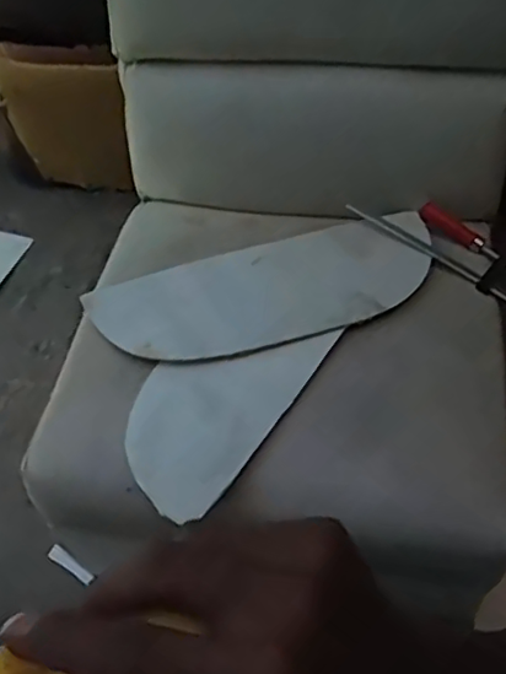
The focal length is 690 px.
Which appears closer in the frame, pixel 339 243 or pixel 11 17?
pixel 339 243

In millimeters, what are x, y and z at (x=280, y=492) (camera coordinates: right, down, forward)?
(28, 156, 685)

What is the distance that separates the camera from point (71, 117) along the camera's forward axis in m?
1.221

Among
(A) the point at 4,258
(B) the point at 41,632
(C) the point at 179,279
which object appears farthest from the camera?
(A) the point at 4,258

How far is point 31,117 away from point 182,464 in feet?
2.731

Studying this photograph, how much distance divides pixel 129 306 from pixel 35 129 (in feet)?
2.126

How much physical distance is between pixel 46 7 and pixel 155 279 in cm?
59.9

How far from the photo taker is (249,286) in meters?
0.814

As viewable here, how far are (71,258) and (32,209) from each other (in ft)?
0.544

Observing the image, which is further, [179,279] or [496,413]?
[179,279]

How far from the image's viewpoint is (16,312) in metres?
1.235

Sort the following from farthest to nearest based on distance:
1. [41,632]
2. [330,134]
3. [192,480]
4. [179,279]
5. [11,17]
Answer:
[11,17] > [330,134] > [179,279] > [192,480] > [41,632]

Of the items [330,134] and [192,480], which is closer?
[192,480]

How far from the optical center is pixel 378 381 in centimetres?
72.8

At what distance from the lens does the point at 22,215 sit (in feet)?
4.530

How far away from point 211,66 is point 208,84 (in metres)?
0.024

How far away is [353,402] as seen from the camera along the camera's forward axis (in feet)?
2.339

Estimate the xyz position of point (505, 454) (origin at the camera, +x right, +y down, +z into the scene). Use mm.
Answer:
(254, 119, 684)

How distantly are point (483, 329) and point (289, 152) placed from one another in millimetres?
371

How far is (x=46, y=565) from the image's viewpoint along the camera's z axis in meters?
0.929

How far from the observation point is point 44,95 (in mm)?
1198

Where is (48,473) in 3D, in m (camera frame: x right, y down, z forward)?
(-0.212, 0.141, 0.723)

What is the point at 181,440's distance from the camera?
0.700 meters
